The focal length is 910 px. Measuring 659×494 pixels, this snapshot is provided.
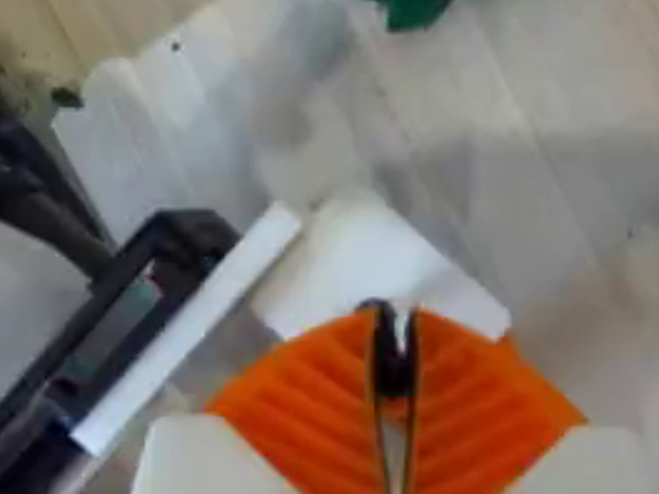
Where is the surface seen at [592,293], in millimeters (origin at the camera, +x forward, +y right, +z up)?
(376, 110, -19)

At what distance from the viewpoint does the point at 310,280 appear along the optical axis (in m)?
0.212

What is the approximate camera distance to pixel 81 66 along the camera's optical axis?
1.336ft

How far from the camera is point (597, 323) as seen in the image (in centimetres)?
37.7

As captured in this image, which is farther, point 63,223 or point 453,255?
point 453,255

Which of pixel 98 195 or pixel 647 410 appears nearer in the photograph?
pixel 647 410

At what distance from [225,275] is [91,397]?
41mm

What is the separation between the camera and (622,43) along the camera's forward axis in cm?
36.5

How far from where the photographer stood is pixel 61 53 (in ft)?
1.339

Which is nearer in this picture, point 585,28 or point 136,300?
point 136,300

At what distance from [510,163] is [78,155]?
0.188 m

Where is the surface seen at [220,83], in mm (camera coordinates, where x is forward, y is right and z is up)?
(396, -46, 69)

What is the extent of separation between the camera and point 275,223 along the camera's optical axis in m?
0.203

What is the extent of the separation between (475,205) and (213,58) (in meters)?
0.128

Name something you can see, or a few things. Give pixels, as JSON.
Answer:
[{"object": "thin dark screw", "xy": [385, 353]}]

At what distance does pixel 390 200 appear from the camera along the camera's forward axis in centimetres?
38.8

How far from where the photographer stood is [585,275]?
37.6 cm

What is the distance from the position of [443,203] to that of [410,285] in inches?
7.00
